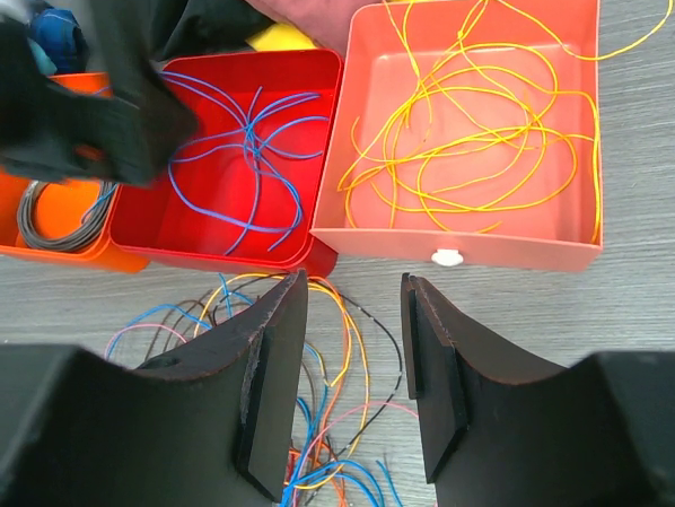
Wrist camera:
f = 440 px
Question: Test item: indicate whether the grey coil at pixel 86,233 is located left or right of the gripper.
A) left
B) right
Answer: A) left

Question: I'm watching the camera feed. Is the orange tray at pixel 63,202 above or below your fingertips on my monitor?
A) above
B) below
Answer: A) above

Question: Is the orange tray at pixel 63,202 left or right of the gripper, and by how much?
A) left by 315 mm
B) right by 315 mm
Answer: A) left by 315 mm

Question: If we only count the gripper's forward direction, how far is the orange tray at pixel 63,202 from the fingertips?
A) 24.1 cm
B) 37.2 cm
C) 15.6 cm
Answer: A) 24.1 cm

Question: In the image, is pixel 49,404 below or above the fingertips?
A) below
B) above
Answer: A) below

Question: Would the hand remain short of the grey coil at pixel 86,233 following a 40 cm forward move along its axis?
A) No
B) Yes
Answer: A) No

